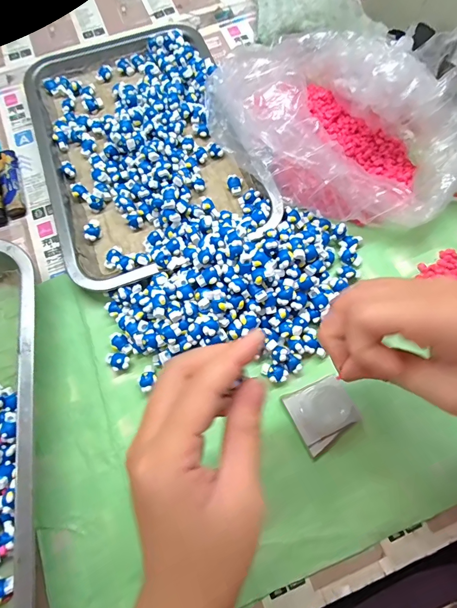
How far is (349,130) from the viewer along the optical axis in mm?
352

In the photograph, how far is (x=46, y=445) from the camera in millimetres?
281

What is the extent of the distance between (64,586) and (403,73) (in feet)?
1.589

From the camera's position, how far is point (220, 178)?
36.4 cm

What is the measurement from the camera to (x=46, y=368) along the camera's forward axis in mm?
302

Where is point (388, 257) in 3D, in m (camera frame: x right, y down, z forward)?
(0.156, -0.046, 0.334)

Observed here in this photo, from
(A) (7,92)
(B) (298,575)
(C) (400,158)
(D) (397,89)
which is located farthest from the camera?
(A) (7,92)

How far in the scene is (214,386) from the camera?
16.0 cm

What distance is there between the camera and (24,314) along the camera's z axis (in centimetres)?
27.7

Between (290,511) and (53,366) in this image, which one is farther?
(53,366)

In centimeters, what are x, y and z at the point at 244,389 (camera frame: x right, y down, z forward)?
(0.8, 4.5, 18.1)

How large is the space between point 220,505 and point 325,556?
0.154 metres

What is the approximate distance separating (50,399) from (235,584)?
214 mm

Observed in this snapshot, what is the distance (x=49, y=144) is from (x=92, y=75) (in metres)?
0.119

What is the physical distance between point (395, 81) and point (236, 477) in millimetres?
330

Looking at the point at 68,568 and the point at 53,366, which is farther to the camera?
the point at 53,366

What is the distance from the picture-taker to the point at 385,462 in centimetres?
27.3

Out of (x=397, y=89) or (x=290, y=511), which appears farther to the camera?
(x=397, y=89)

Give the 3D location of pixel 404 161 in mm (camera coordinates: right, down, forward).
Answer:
(176, -143, 345)

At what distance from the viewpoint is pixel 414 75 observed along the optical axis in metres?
0.294

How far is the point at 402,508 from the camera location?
0.259 metres

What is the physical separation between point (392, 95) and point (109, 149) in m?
0.271

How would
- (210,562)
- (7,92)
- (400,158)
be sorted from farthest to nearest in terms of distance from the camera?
1. (7,92)
2. (400,158)
3. (210,562)
